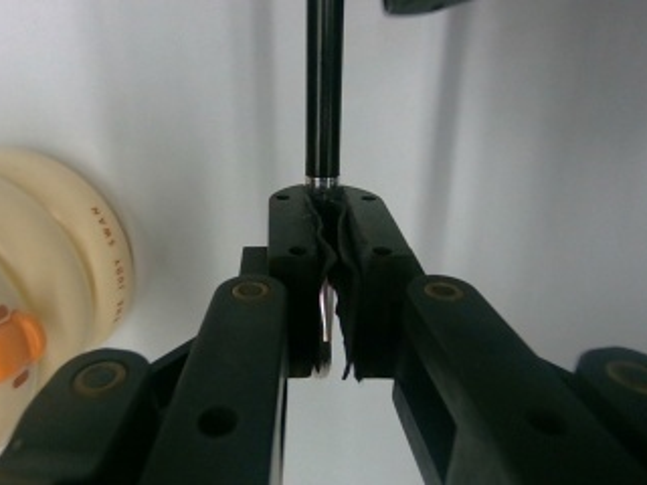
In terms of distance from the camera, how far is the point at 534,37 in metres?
0.157

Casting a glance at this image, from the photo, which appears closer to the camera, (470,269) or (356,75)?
(356,75)

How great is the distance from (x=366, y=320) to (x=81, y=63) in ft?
0.552

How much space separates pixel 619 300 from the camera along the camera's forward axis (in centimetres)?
18.5

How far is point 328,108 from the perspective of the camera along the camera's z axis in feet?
0.273

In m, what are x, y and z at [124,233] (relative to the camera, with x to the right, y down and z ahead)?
(-0.090, -0.004, 0.192)

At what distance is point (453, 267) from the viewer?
188 mm

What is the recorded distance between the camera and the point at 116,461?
0.152 feet

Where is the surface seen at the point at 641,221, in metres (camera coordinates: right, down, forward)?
(0.120, -0.008, 0.174)

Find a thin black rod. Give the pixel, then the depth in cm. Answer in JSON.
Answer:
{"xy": [322, 91], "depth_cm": 8.2}

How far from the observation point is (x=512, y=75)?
16.1 centimetres

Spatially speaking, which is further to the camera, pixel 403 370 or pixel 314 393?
pixel 314 393

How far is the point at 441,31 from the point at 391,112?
0.032m

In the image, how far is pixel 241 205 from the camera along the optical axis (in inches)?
7.40

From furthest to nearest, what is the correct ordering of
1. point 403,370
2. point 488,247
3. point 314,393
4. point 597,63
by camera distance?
point 314,393
point 488,247
point 597,63
point 403,370

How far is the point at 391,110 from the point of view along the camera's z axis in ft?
0.555

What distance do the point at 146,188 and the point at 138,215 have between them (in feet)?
0.045

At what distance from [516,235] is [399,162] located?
56mm
